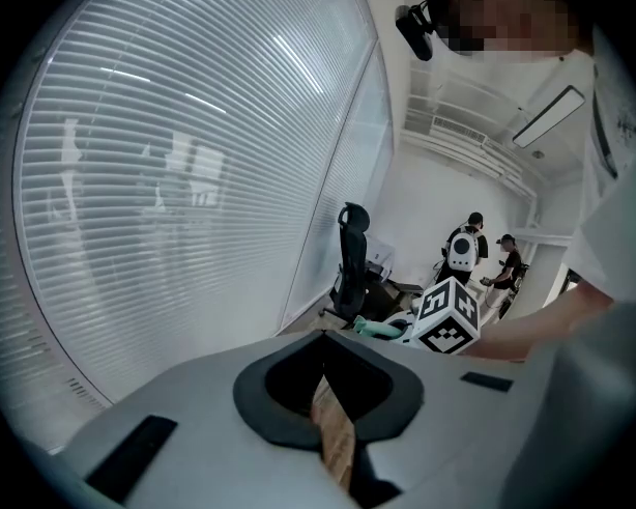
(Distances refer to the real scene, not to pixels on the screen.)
Report the point-to-point distance between point (280, 247) and point (248, 274).
8.2 inches
Report the point-to-point distance between point (380, 179) and point (302, 324).
93.8 inches
Report the point-to-point distance between point (366, 184) and point (320, 210).
38.5 inches
Along the viewing direction, how far away is point (248, 274)?
25.4 inches
Can you tell if point (302, 324) is closer to the camera than point (380, 179)? Yes or no?
yes
